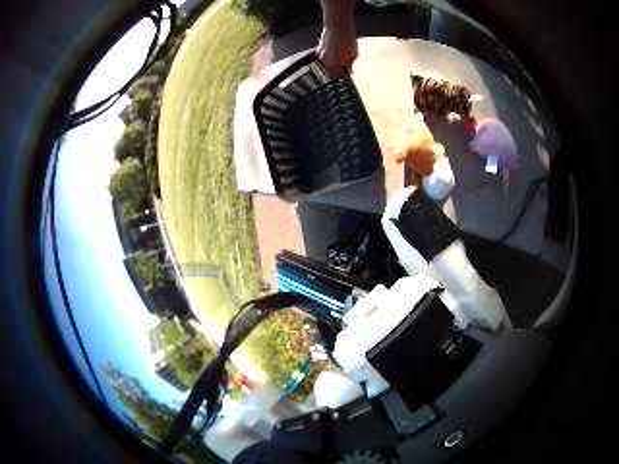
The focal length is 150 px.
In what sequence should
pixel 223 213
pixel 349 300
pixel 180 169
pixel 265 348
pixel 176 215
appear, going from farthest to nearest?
1. pixel 176 215
2. pixel 180 169
3. pixel 223 213
4. pixel 265 348
5. pixel 349 300

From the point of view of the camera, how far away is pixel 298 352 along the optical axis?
4.608 ft

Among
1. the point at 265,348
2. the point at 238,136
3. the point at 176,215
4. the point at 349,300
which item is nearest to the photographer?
the point at 349,300

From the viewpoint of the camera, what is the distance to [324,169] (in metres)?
0.44

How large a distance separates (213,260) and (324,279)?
3.50 metres

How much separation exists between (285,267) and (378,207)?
0.32 m

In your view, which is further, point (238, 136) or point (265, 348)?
point (265, 348)

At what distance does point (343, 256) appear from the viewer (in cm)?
34.9

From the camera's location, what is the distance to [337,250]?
0.36 meters

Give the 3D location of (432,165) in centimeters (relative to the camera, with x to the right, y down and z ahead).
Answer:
(26.1, -13.4, 23.3)

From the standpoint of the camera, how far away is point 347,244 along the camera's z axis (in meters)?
0.39

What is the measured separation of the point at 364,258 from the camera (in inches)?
25.03

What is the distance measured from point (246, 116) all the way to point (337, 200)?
0.56 metres

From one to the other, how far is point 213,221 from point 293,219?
1827 millimetres

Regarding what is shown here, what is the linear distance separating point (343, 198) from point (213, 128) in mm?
2237

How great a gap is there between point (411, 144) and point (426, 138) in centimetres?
4.0

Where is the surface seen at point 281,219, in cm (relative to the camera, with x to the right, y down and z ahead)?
(-25.1, -8.8, 136.4)

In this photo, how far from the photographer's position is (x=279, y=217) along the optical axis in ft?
4.49

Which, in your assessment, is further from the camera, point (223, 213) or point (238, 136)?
point (223, 213)

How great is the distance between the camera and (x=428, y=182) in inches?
10.32

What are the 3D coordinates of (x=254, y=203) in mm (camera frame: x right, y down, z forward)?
(-581, -270, 1522)

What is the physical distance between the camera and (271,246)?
1.58 metres

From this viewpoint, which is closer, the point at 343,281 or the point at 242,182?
the point at 343,281
